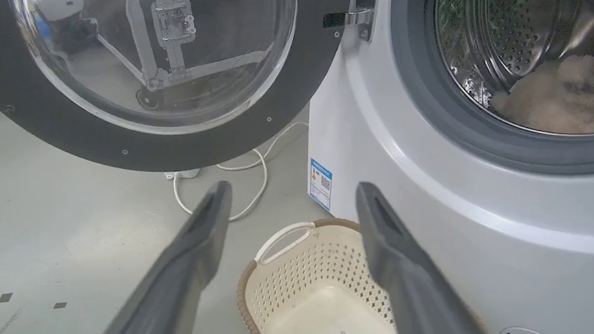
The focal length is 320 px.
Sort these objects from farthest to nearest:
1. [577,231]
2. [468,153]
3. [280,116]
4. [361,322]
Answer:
[361,322] > [280,116] > [468,153] > [577,231]

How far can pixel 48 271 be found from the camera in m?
0.618

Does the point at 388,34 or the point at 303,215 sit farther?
the point at 303,215

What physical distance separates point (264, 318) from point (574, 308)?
41.2 centimetres

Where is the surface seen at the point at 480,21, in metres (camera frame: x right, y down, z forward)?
(0.380, -0.302, 0.656)

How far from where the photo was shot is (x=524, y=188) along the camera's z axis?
14.26 inches

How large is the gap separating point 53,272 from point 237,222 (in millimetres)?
396

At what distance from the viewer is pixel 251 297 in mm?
452

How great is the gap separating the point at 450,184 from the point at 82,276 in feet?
2.301

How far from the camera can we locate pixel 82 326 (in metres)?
0.531

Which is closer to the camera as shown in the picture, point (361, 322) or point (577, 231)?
point (577, 231)

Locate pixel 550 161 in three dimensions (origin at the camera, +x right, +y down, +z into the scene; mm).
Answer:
(268, -6, 333)

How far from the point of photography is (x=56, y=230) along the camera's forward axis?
706 millimetres

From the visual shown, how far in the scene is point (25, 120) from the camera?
1.139 ft

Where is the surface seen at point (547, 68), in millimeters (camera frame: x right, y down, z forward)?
(449, -178, 566)

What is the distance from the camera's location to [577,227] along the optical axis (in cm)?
32.8

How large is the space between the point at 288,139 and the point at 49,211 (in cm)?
68.3

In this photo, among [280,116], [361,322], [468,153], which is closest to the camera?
[468,153]

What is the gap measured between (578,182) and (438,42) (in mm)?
248

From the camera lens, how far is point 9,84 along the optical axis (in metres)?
0.323

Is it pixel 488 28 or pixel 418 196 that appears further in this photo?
pixel 488 28

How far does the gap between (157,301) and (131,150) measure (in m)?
0.404

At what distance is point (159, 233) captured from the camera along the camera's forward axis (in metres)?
0.699
